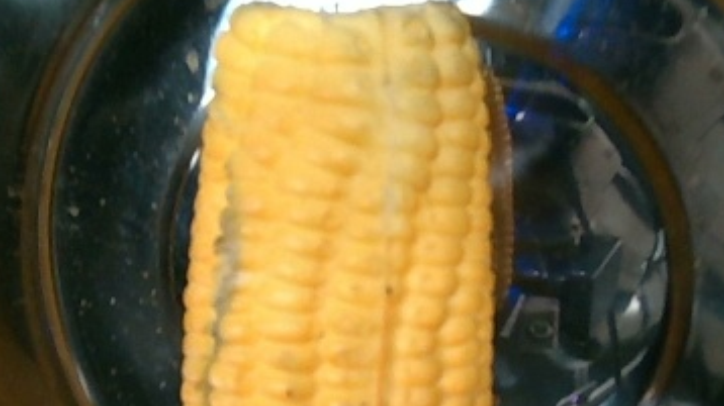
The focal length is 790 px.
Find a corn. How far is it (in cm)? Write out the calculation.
Location: (334, 370)
Endpoints: (184, 362), (493, 375)
Span in the image = sqrt((493 - 184)^2 + (375 - 362)^2) = 309 px
Actual span: about 4.9 cm
Distance from the camera = focal length * actual span / span in the image = 790 * 4.9 / 309 = 12.5 cm
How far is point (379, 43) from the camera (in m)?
0.12
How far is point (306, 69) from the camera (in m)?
0.11
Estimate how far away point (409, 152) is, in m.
0.12
